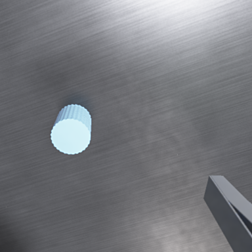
Tell me how much farther the gripper must advance to line up with the cap.
Answer: approximately 0.052 metres
For alignment with the cap, what lateral step should the arm take?
Answer: left: 0.018 metres
What's the vertical misalignment between the gripper heading and the cap, seen in the wrist cam?
Answer: up: 0.003 metres
